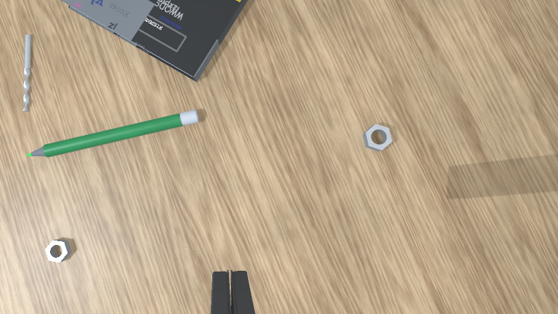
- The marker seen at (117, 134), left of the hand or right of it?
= left
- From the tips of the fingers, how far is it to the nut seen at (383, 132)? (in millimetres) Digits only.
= 233
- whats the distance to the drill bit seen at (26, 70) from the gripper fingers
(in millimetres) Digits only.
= 301
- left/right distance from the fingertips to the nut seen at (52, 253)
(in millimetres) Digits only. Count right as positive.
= -139
